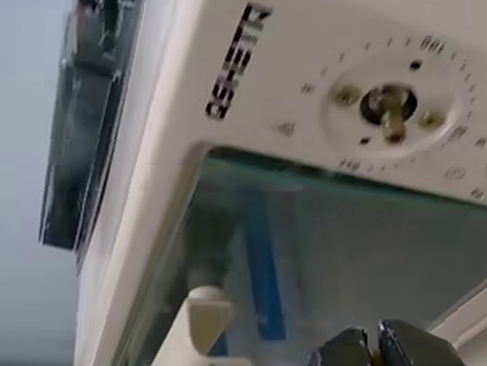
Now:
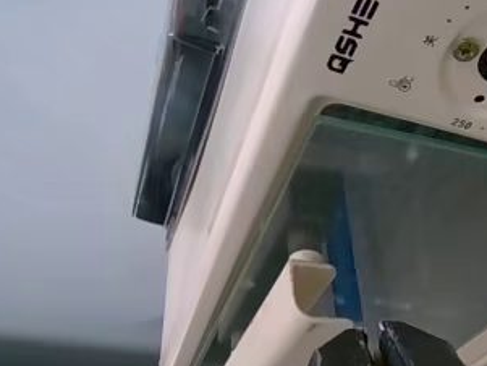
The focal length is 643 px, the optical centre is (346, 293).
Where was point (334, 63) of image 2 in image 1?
[212, 110]
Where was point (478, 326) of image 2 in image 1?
hidden
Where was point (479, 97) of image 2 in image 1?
[364, 140]
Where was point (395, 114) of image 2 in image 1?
[281, 156]
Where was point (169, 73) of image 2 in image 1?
[66, 100]
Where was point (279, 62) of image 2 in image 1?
[157, 107]
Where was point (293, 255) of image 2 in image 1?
[192, 292]
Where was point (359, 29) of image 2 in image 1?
[235, 78]
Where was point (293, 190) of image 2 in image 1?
[186, 229]
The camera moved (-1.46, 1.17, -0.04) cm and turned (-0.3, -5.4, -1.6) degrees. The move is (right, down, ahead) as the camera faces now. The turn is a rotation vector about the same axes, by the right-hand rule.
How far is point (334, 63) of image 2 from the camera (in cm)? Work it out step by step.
In image 1: (212, 110)
Lens distortion: small
With the camera's turn undone = (212, 110) rotated by (0.3, 5.4, 1.6) degrees = (279, 106)
Shift in x = 279 - 334 = -55 px
Pixels from centre = 279 - 346 = -67 px
Depth = (focal length × move right - pixels from centre × move ahead) / shift = (643 × (-1.46) - (-67) × (-0.04)) / (-55) = (-938.78 - 2.68) / (-55) = -941.46 / (-55) = 17.1 cm
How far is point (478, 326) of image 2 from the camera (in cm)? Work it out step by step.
In image 1: hidden, so can't triangulate
Depth by eye ≈ 34.7 cm
